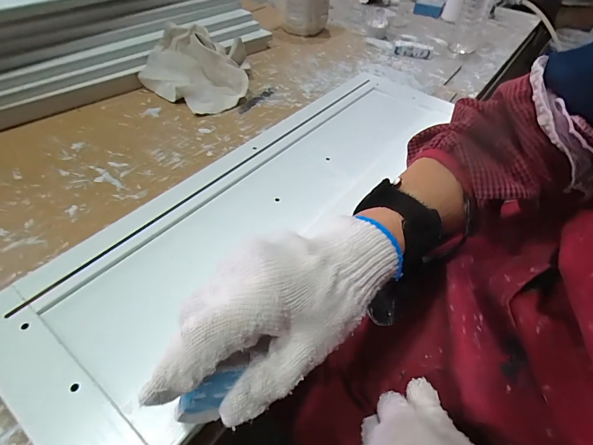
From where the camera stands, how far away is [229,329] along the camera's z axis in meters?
0.145

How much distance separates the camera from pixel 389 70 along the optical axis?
60.9cm

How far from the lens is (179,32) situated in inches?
19.95

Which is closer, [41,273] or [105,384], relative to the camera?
[105,384]

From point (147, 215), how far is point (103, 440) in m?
0.175

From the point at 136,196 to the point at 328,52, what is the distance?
497 mm

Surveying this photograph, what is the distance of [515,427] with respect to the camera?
229mm

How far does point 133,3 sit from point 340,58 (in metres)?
0.357

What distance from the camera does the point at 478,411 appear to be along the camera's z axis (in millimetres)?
245

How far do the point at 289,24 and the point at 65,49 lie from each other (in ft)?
1.406

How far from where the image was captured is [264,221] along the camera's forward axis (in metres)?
0.328

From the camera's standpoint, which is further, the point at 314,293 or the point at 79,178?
the point at 79,178

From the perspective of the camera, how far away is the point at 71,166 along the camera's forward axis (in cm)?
36.7

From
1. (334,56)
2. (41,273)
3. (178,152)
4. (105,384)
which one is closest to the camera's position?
(105,384)

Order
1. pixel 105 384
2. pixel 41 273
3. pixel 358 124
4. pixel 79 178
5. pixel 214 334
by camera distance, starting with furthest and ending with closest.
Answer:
pixel 358 124
pixel 79 178
pixel 41 273
pixel 105 384
pixel 214 334

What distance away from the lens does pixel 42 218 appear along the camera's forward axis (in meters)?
0.314

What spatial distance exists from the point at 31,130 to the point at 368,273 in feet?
1.451

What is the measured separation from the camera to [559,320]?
8.42 inches

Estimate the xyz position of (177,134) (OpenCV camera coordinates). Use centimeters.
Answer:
(-15.1, -11.2, 42.3)

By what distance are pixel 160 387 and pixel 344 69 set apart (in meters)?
0.597

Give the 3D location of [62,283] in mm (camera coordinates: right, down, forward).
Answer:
(-179, 47, 255)

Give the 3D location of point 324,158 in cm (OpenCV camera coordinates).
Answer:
(3.3, -7.7, 39.8)

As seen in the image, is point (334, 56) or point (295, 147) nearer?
point (295, 147)
